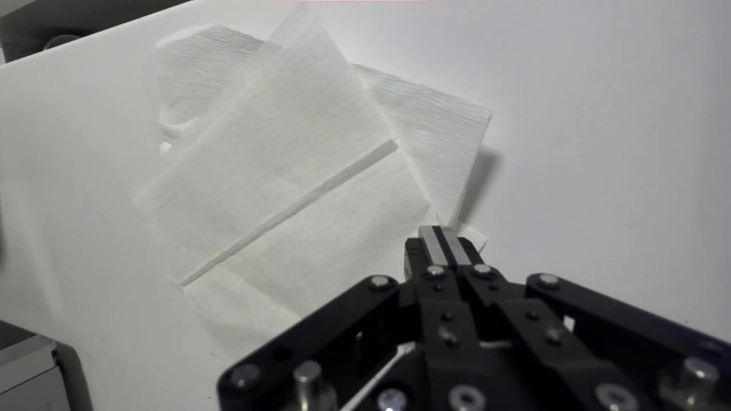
<question>In this photo, does the spot at x=352, y=162 lie less than 370 mm from the point the shot was taken from? Return a boolean.</question>
<answer>True</answer>
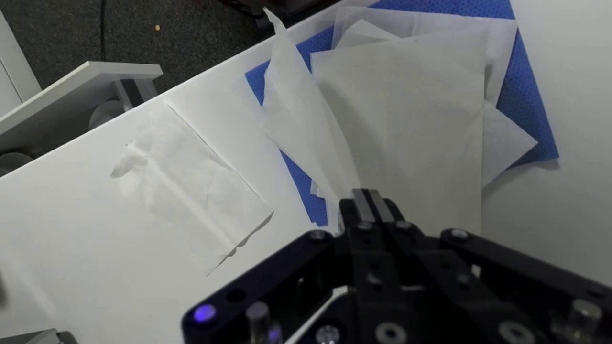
<question>In this photo, does the spot at x=546, y=68 lie less than 120 mm from the point the shot was taken from? Return a boolean.</question>
<answer>False</answer>
